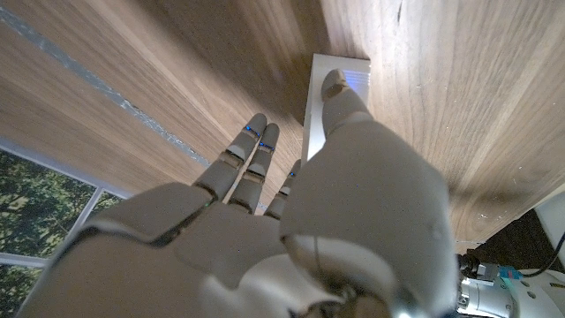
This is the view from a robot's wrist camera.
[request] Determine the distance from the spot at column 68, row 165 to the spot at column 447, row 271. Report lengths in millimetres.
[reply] Straight line: 465mm.
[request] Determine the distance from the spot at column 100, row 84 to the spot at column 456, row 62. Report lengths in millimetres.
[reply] Straight line: 297mm.
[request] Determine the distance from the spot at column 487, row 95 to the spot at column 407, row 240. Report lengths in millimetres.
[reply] Straight line: 186mm.
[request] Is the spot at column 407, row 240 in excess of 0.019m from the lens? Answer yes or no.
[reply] yes
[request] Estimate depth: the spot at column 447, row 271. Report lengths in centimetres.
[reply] About 4.4cm.
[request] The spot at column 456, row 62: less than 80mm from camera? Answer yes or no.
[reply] no
